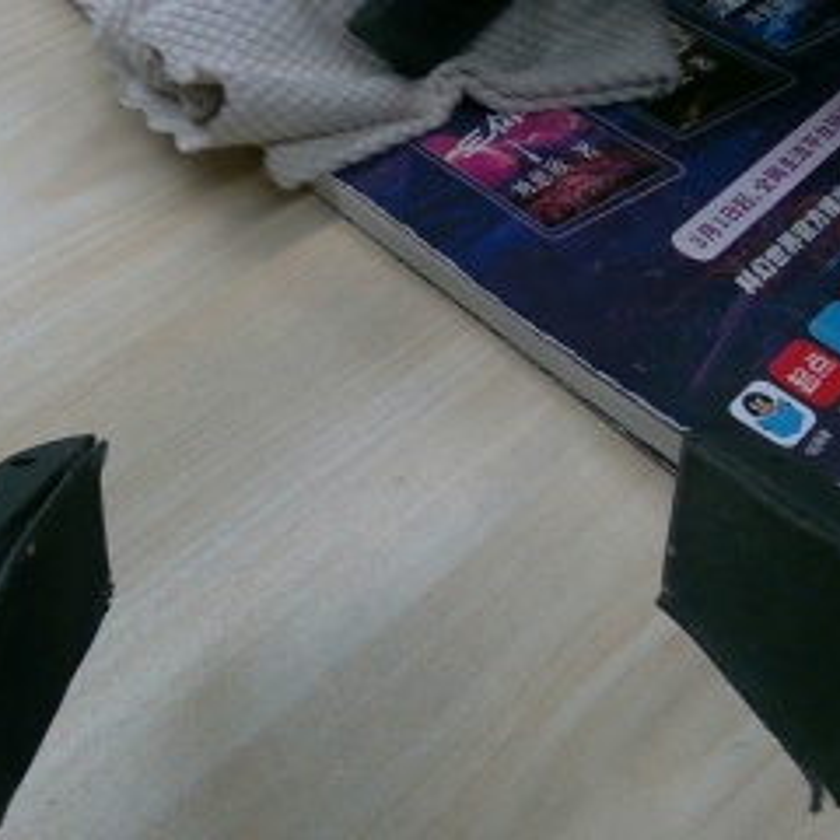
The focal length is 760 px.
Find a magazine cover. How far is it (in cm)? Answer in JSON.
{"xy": [768, 239], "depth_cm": 16.3}
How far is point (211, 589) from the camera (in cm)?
13.7
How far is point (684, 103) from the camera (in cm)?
18.8
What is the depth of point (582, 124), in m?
0.18
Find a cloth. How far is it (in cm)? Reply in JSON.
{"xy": [243, 71], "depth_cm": 16.7}
